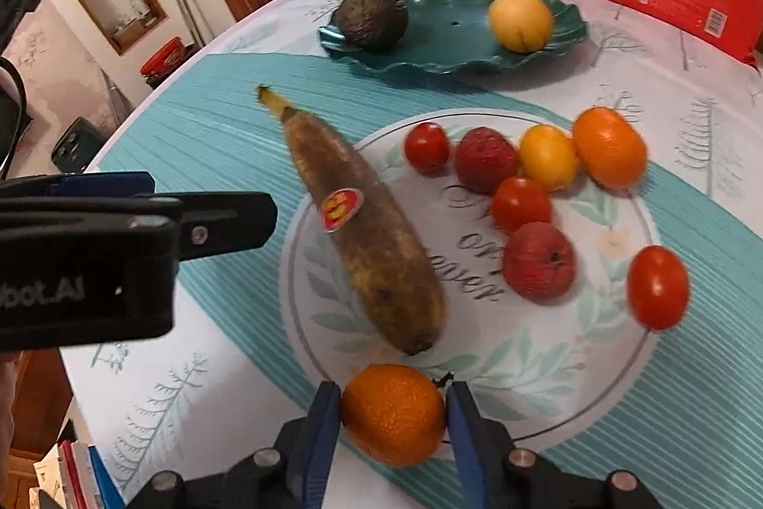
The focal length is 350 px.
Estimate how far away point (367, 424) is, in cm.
10.6
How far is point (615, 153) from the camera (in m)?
0.133
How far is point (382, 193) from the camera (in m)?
0.153
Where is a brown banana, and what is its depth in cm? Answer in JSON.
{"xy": [368, 243], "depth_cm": 13.5}
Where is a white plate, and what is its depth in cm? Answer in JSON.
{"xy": [564, 409], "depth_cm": 12.9}
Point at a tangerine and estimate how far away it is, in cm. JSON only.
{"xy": [394, 415], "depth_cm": 10.4}
